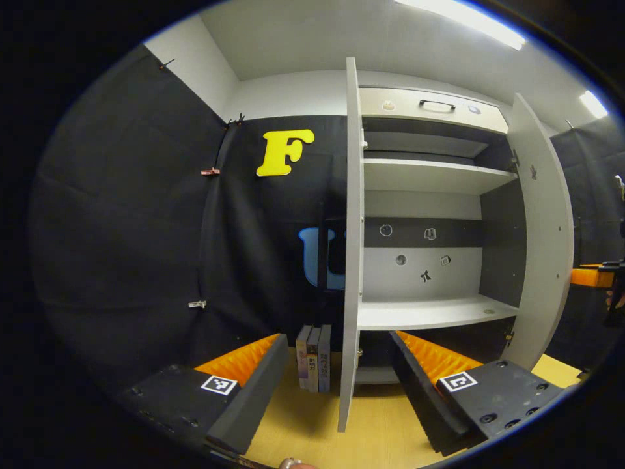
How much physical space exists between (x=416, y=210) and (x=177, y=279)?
1.000m

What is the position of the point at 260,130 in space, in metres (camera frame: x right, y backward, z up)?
(-0.305, -1.000, 0.649)

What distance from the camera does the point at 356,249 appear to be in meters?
0.211

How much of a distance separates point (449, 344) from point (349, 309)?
2.275ft

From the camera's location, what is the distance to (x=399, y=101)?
1.530 feet

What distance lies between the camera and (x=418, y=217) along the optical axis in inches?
27.37

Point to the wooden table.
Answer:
[375, 436]

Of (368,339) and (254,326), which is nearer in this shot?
(368,339)

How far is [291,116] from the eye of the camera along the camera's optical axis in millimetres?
1003

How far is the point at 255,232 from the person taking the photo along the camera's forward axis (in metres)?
0.929

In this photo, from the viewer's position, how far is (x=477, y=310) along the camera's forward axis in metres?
0.435

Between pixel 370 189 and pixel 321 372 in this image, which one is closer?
pixel 321 372

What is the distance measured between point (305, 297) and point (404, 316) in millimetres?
527

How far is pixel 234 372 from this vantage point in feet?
0.283

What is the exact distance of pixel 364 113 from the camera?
49.3cm

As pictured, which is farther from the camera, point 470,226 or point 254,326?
point 254,326

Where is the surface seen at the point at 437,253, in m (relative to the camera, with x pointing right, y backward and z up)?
(0.462, -0.670, -0.079)

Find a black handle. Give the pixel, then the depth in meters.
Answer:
[437, 104], 0.434 meters

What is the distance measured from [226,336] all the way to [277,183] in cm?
90.3
